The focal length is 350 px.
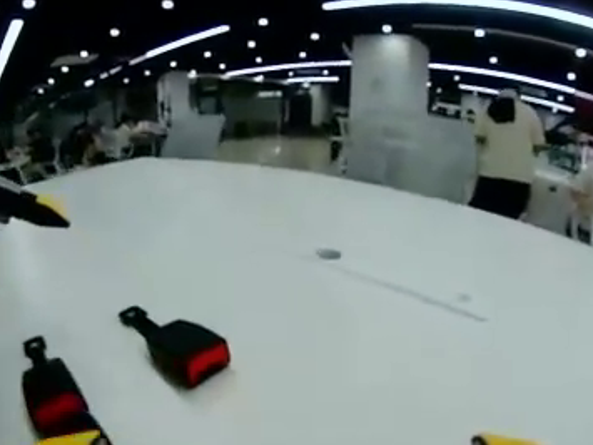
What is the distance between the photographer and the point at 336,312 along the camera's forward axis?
38.8 cm

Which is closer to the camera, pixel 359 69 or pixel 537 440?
pixel 537 440

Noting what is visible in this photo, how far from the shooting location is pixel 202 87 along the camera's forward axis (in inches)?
227.48

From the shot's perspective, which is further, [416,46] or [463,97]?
[463,97]

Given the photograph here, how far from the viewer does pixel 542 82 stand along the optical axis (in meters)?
4.57

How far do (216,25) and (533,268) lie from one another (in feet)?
18.80

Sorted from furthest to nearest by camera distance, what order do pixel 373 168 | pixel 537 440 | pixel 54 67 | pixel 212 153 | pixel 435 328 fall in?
pixel 54 67 > pixel 212 153 > pixel 373 168 > pixel 435 328 > pixel 537 440

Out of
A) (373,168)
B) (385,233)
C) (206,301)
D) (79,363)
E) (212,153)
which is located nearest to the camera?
(79,363)

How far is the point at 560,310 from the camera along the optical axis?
0.41 metres

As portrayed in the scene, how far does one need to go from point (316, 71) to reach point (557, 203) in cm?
457.1

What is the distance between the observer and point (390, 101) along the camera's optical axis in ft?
16.63

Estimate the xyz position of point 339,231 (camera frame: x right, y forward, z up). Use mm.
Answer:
(82, 662, -16)

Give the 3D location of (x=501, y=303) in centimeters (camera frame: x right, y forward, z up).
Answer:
(28.9, 42.3, -10.0)

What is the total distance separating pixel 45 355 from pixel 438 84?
20.834 feet

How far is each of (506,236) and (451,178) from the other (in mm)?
537

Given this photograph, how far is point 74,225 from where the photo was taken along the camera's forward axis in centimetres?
67.9

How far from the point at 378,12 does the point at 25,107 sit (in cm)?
583.2

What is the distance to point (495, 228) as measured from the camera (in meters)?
0.78

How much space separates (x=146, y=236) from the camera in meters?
0.60

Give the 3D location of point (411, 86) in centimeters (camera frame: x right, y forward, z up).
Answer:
(175.2, 493.1, 213.2)

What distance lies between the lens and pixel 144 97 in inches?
222.02

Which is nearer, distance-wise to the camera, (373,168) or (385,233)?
(385,233)

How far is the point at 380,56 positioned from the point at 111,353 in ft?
18.42
